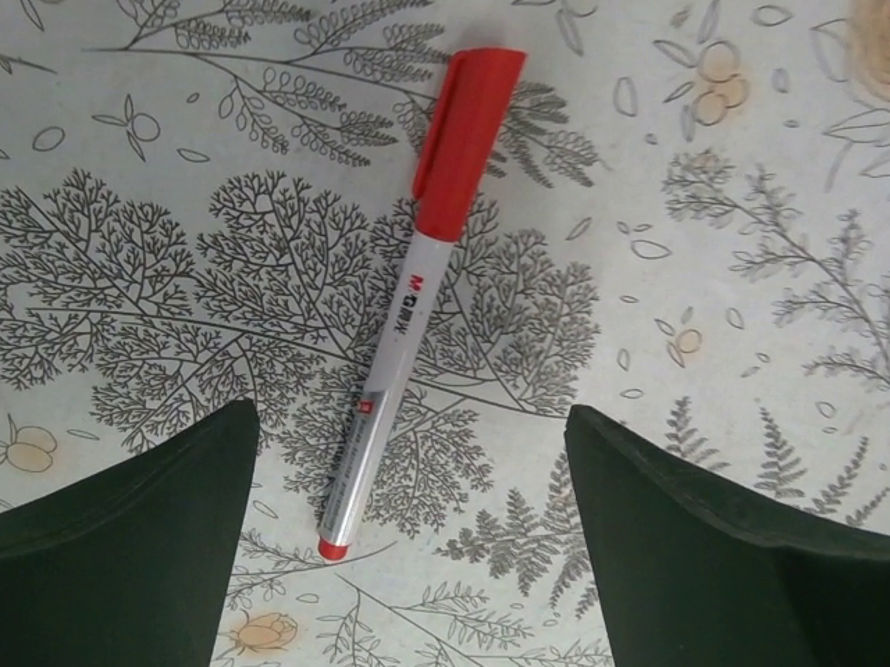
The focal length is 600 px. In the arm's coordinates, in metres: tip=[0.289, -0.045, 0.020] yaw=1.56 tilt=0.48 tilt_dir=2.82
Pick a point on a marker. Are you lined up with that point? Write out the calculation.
Marker: pixel (483, 68)
Where the gripper would land: (406, 388)
Error right in the image ≈ 0.014 m
Error up in the image ≈ 0.079 m
Image right, in the arm's axes = (cos(yaw), sin(yaw)) = (cos(1.56), sin(1.56)) = (0.011, 1.000)
Image up, in the arm's axes = (-sin(yaw), cos(yaw)) = (-1.000, 0.011)
Move = error right × image right + error up × image up = 0.014 × (0.011, 1.000) + 0.079 × (-1.000, 0.011) = (-0.079, 0.015) m
Goal = tip + move = (0.289, -0.045) + (-0.079, 0.015) = (0.210, -0.030) m
Length of the move = √((-0.079)² + 0.015²) = 0.080 m
Lined up (within 0.02 m)? 0.080 ≥ 0.02, so no
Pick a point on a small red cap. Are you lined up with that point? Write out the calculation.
Small red cap: pixel (331, 552)
Where the gripper would land: (406, 388)
Error right in the image ≈ -0.023 m
Error up in the image ≈ -0.047 m
Image right, in the arm's axes = (cos(yaw), sin(yaw)) = (cos(1.56), sin(1.56)) = (0.011, 1.000)
Image up, in the arm's axes = (-sin(yaw), cos(yaw)) = (-1.000, 0.011)
Move = error right × image right + error up × image up = -0.023 × (0.011, 1.000) + (-0.047) × (-1.000, 0.011) = (0.047, -0.024) m
Goal = tip + move = (0.289, -0.045) + (0.047, -0.024) = (0.336, -0.069) m
Length of the move = √(0.047² + (-0.024)²) = 0.053 m
Lined up (within 0.02 m)? 0.053 ≥ 0.02, so no
